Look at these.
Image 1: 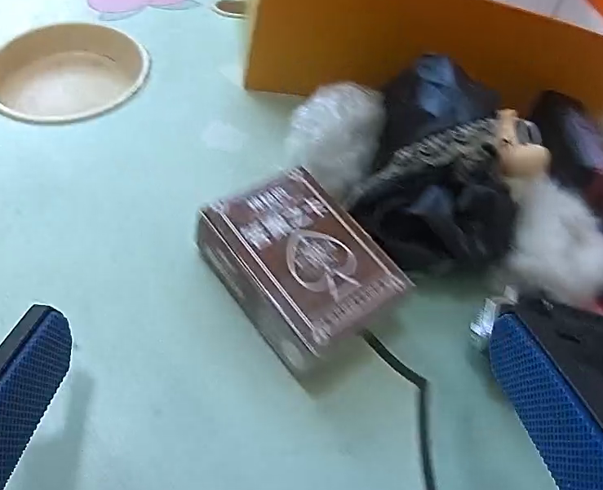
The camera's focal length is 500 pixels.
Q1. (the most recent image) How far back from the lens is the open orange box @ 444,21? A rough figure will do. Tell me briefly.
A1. Approximately 186 millimetres.

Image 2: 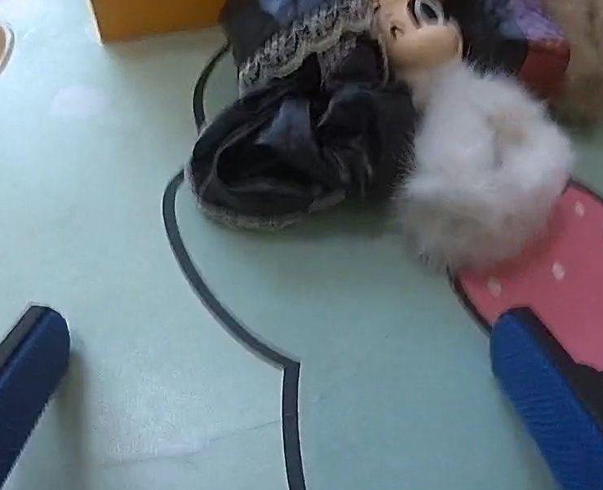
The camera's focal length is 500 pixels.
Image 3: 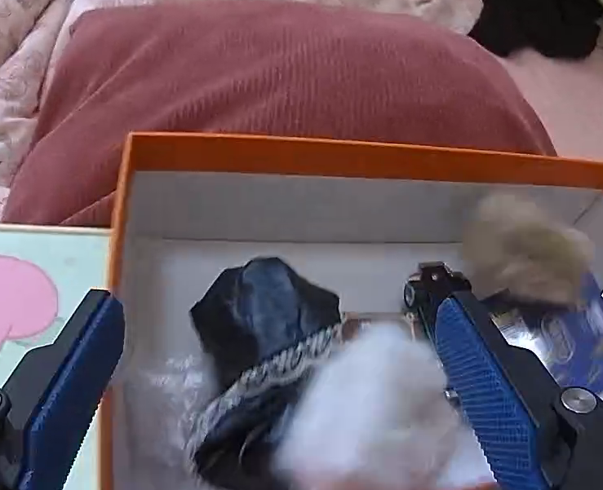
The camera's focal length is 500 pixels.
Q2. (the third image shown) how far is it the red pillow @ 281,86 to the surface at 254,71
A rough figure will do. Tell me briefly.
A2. ~19 millimetres

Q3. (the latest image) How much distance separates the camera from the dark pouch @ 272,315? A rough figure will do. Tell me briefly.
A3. About 160 millimetres.

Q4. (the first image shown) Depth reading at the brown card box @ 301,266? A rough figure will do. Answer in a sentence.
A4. It's roughly 140 millimetres from the lens.

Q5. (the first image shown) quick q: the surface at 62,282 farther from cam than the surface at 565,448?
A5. Yes

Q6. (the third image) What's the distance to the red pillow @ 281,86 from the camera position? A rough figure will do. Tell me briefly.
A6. 239 millimetres.

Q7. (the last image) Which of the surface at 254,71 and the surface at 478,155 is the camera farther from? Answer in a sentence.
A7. The surface at 254,71 is further away.

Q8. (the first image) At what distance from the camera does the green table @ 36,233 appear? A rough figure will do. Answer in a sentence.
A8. That's 147 millimetres.

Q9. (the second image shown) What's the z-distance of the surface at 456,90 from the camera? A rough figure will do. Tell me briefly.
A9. Looks like 124 millimetres.

